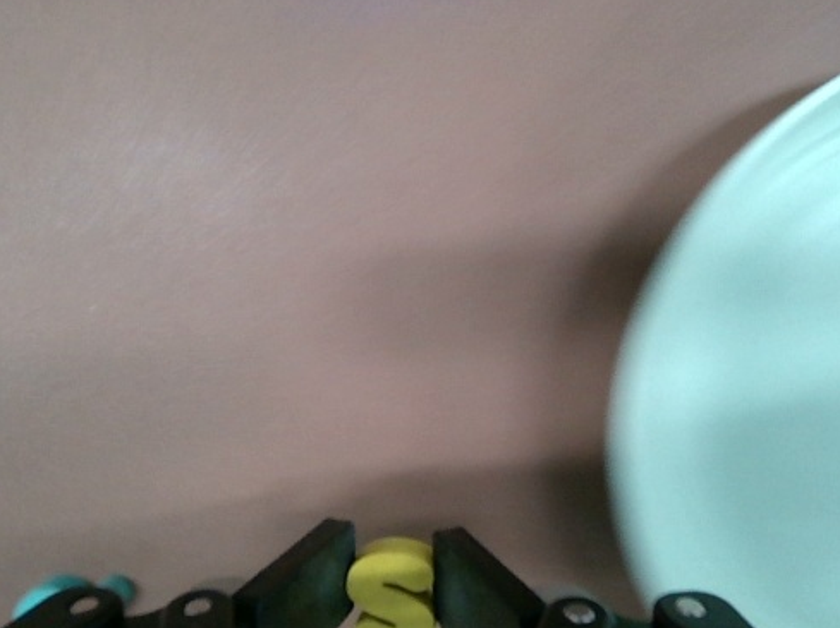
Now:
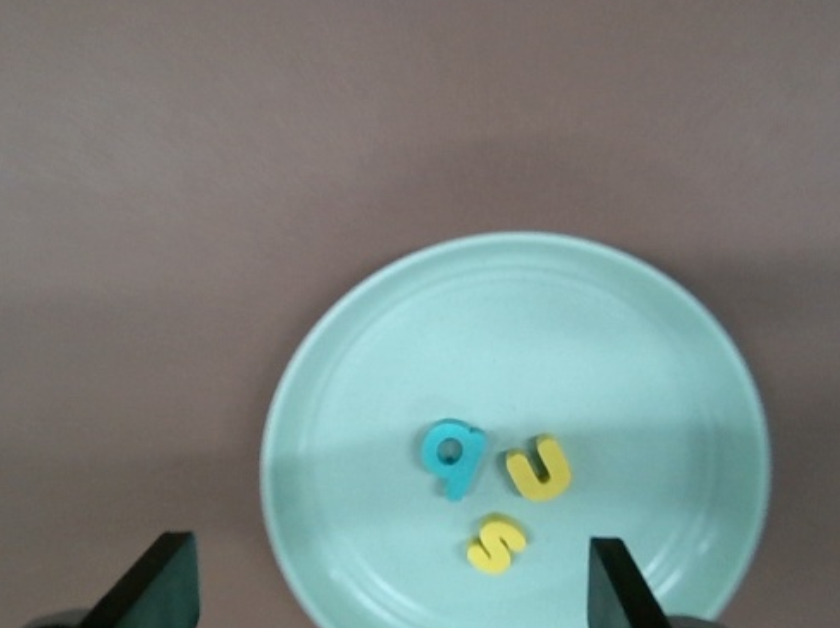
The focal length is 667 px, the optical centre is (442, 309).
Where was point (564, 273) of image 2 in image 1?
out of view
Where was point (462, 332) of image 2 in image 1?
out of view
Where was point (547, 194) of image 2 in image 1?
out of view
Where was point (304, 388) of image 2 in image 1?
[668, 317]
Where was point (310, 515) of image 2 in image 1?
[676, 518]
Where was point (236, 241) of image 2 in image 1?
[513, 111]
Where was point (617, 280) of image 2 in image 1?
out of view
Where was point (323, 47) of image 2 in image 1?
out of view
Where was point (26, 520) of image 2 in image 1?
[219, 579]
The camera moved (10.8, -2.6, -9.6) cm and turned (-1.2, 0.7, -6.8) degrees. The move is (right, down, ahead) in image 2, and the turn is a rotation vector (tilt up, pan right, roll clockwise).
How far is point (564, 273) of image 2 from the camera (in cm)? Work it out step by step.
In image 1: out of view, so can't triangulate
Depth ≈ 26.0 cm
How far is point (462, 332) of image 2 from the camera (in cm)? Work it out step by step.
In image 1: out of view, so can't triangulate
Depth ≈ 27.1 cm
